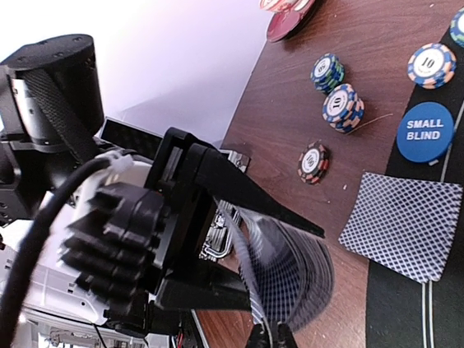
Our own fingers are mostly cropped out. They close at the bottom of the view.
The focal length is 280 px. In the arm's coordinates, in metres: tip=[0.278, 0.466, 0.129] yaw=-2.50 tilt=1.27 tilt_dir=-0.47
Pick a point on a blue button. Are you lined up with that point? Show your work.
Blue button: pixel (424, 136)
Where the gripper would land, going straight down: (271, 335)
Error right in the picture ≈ 0.049 m
Error up in the picture ≈ 0.122 m
Picture right, in the arm's axes = (cos(yaw), sin(yaw)) = (cos(-2.50), sin(-2.50)) = (-0.801, -0.598)
Picture up, in the arm's axes = (-sin(yaw), cos(yaw)) = (0.598, -0.801)
Move = error right × picture right + error up × picture up = 0.049 × (-0.801, -0.598) + 0.122 × (0.598, -0.801) = (0.034, -0.127) m
Target = tip + move = (0.278, 0.466) + (0.034, -0.127) = (0.312, 0.339) m
Length of the move = √(0.034² + (-0.127)²) = 0.131 m
Lined up (within 0.02 m)? 0.131 ≥ 0.02, so no
